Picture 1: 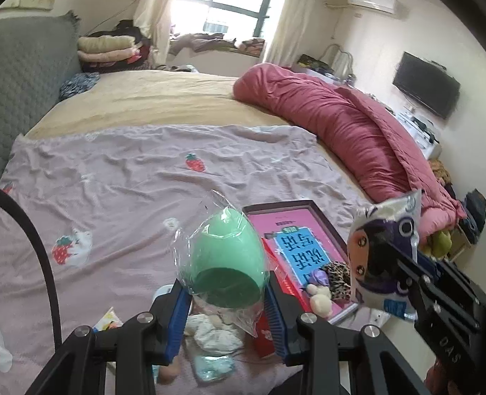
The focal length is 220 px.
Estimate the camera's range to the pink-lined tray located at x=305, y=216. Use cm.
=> 56.9 centimetres
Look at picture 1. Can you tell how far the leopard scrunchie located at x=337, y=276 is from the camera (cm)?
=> 40.4 centimetres
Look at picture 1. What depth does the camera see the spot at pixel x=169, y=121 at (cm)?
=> 78.1 centimetres
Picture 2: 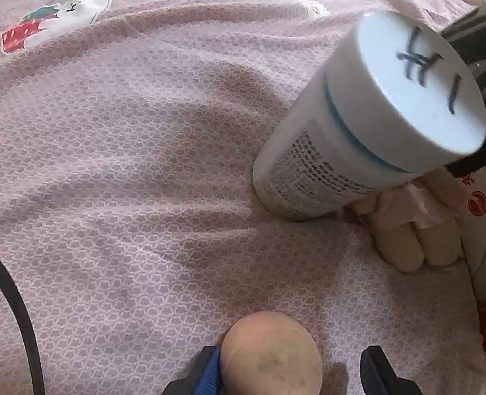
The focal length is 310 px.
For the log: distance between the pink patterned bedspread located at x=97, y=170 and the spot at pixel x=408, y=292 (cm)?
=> 16.6 centimetres
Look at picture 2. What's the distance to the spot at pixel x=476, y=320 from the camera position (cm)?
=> 13.8 centimetres
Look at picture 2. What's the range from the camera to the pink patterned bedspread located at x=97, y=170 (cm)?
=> 13.4 centimetres
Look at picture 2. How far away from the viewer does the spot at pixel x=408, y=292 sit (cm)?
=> 13.9 centimetres
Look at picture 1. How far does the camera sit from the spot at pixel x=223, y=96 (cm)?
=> 121.0 centimetres
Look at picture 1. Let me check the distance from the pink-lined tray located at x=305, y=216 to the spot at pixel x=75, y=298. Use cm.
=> 55.9 centimetres
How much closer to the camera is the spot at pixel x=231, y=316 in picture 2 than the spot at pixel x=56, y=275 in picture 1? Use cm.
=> 14.3 centimetres
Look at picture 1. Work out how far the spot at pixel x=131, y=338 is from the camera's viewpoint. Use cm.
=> 5.7 centimetres
